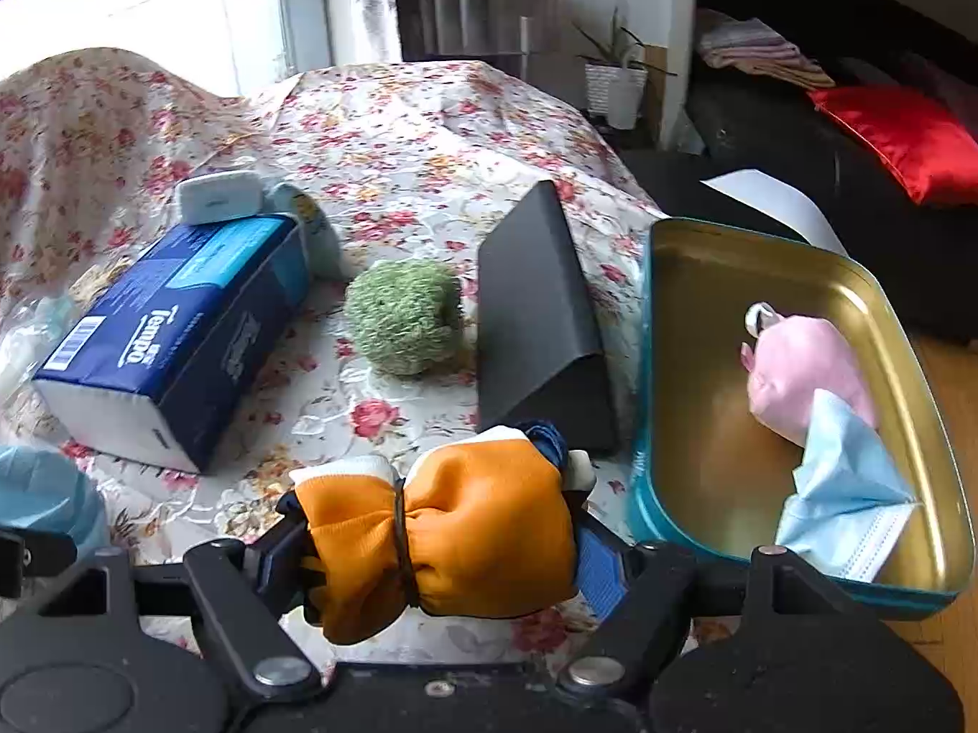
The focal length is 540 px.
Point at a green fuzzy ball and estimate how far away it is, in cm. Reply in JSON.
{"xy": [408, 327], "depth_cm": 23.9}
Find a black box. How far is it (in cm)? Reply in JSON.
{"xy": [537, 330], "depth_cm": 22.3}
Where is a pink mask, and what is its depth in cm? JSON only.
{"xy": [803, 366], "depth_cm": 22.0}
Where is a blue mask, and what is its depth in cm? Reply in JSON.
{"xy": [846, 489], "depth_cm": 17.5}
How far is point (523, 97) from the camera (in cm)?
62.6
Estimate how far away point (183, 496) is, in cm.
22.3
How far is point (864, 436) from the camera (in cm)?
18.4
